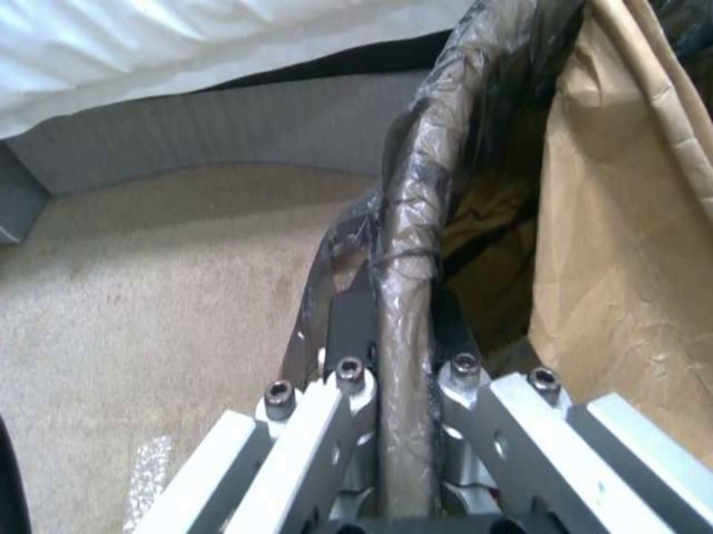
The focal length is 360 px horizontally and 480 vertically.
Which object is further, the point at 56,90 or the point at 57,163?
the point at 57,163

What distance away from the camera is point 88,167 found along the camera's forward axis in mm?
725

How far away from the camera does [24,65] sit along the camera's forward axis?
45.9cm

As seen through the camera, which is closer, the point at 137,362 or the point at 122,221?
the point at 137,362

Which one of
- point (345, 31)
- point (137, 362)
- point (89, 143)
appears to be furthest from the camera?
point (89, 143)

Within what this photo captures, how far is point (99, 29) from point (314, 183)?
0.382 meters

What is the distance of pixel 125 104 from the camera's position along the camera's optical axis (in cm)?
65.2

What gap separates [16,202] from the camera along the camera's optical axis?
69.2 centimetres

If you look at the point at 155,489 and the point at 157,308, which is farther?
the point at 157,308

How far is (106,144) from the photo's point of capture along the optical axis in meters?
0.698

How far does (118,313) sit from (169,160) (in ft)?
0.856

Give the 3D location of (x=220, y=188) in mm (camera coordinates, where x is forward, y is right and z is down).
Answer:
(742, -276, -126)

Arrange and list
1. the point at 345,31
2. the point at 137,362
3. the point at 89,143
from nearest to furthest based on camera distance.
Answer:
the point at 345,31 < the point at 137,362 < the point at 89,143

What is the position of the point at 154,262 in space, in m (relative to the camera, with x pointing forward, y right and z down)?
(0.667, -0.372, -0.011)

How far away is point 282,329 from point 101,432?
0.286 meters

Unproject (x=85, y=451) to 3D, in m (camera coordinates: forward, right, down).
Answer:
(0.522, -0.394, 0.197)

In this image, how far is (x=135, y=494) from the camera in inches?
19.37

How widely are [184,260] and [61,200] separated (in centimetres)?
33.0

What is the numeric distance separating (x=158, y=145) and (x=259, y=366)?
0.416 m

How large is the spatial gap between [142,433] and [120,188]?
1.399 ft

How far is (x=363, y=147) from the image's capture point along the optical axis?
667mm

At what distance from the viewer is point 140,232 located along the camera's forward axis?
2.307 ft

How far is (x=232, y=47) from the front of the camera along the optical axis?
469 mm
